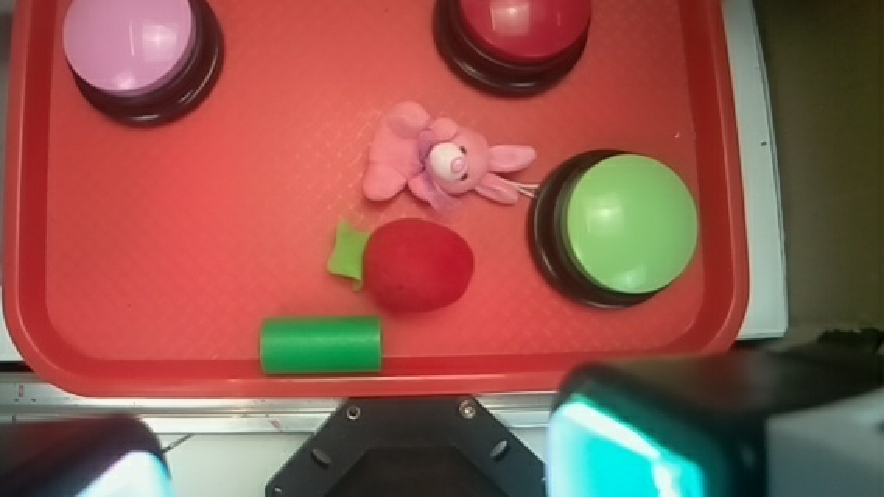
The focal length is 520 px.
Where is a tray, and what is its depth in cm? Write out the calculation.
Position in the image: (154, 242)
Endpoints: (8, 138), (735, 138)
Apparent size = 735 − 8 = 727 px
Real size ≈ 39.8 cm
Distance from the camera = focal length × real size / apparent size = 520 × 39.8 / 727 = 28.5 cm
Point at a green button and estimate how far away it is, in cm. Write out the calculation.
Position in the image: (632, 211)
Endpoints: (631, 155), (631, 293)
Apparent size = 293 − 155 = 138 px
Real size ≈ 7.0 cm
Distance from the camera = focal length × real size / apparent size = 520 × 7.0 / 138 = 26.4 cm
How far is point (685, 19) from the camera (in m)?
0.29
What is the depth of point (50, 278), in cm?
27.9
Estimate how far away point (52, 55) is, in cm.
28.4
